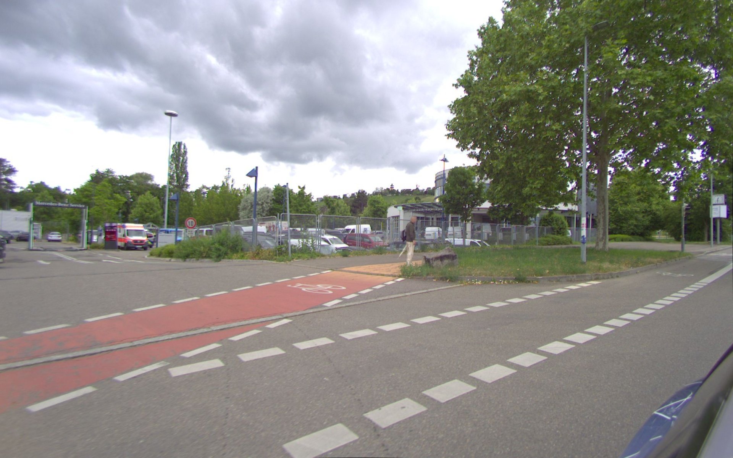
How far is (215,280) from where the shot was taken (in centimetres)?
912

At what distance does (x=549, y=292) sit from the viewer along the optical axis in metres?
8.65

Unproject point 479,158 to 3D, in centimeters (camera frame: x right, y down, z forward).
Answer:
(611, -327, 1959)

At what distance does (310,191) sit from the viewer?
62.3 meters

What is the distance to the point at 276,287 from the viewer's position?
8389mm

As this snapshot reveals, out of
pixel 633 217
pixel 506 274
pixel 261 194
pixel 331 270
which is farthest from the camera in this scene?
pixel 261 194

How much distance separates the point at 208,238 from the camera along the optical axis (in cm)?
1885

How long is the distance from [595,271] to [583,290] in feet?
9.10

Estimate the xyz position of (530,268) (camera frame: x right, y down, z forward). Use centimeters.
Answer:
(489, 123, 1095)

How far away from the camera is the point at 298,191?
60.2 m

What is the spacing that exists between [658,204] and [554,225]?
1269 inches

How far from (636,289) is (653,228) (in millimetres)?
74729

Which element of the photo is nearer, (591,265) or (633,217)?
(591,265)

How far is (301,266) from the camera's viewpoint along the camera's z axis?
12517mm

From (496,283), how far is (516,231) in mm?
27239

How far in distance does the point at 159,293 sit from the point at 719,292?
485 inches

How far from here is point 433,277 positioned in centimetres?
1061

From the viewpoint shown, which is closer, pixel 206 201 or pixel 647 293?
pixel 647 293

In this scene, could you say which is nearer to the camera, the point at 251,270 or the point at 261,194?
the point at 251,270

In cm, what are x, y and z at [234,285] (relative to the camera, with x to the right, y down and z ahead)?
(-290, 133, 865)

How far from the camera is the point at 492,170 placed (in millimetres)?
18709

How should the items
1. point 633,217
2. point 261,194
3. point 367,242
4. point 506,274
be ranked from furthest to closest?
point 261,194
point 633,217
point 367,242
point 506,274

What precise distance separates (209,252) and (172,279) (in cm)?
913
